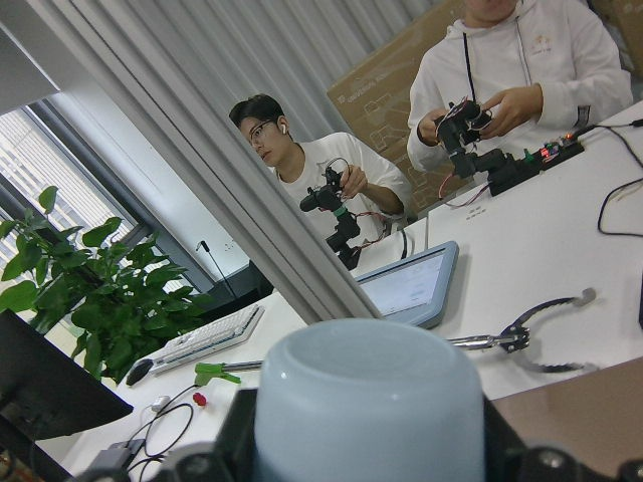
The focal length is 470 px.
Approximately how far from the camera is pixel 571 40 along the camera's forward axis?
4.012ft

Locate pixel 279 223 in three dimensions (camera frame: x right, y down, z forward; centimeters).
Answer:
(-3.9, -1.6, 41.2)

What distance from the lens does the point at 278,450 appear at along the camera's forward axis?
107 millimetres

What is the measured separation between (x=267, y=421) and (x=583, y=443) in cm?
41.2

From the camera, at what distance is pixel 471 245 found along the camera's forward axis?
0.926m

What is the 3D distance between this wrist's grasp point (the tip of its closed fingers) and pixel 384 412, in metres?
0.065

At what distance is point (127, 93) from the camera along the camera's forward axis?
1.245ft

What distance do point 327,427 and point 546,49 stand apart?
1.373 m

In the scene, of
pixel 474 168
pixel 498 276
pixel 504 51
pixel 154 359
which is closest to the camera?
pixel 498 276

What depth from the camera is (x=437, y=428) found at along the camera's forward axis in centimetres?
10.3

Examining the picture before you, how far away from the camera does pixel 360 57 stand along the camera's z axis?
3079 mm

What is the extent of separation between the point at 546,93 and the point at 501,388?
2.727 feet

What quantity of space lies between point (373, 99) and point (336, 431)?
281.8 centimetres

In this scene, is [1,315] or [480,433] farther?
[1,315]

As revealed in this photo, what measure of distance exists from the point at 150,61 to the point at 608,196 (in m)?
0.744

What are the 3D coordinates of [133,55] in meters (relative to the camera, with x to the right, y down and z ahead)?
(-0.148, -0.144, 0.362)

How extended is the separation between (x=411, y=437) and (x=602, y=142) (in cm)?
100.5

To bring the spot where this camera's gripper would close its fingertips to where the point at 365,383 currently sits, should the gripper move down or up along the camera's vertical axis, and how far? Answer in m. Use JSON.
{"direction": "up", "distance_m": 0.026}

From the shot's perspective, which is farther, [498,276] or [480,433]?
[498,276]

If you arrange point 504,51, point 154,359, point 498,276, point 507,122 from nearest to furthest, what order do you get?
point 498,276 < point 507,122 < point 504,51 < point 154,359

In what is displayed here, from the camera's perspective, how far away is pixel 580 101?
45.83 inches

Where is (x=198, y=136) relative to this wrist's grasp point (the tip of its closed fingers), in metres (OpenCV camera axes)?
(-0.115, -0.144, 0.225)

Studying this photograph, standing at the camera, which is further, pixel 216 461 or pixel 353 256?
pixel 353 256

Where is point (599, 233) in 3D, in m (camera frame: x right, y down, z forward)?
(0.429, -0.012, 0.726)

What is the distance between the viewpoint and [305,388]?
4.12 inches

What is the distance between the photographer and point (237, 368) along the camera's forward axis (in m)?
0.954

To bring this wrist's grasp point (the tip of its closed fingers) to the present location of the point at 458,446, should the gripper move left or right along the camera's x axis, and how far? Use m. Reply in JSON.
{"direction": "right", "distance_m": 0.019}
